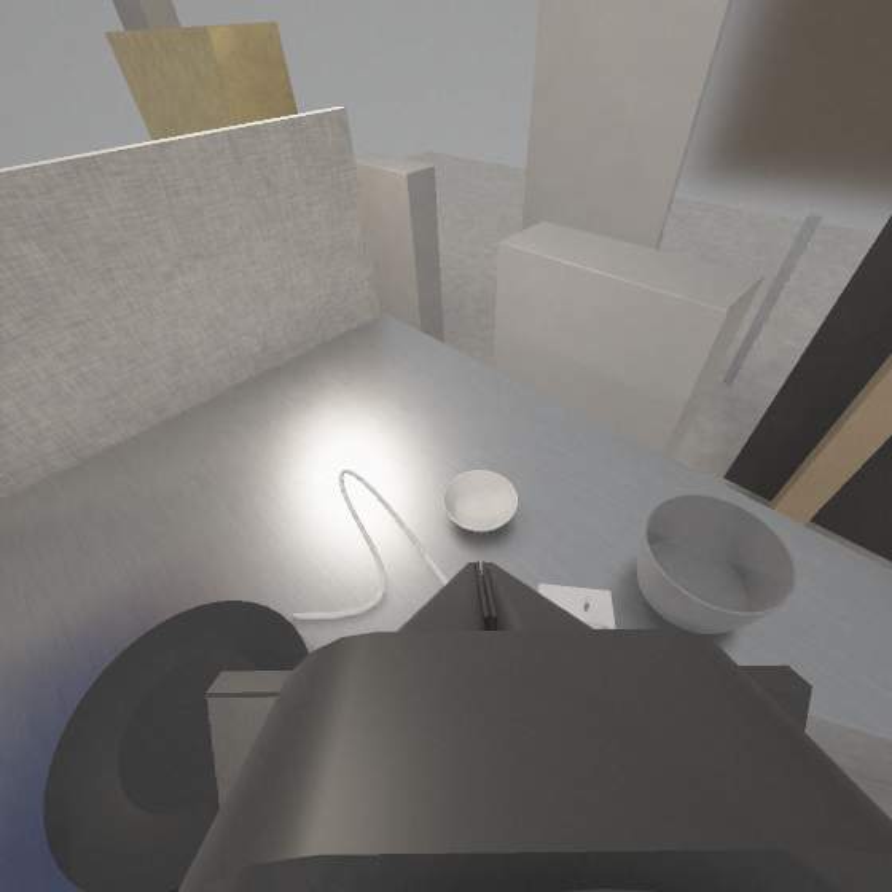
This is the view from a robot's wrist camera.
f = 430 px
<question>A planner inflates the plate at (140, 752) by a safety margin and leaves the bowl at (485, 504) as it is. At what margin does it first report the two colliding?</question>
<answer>20.6 cm.</answer>
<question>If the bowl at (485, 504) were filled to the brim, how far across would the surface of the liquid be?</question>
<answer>9.1 cm.</answer>
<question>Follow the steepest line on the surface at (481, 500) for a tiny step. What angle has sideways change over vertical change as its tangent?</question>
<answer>90°.</answer>
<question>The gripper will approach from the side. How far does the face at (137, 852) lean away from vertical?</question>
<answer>76°.</answer>
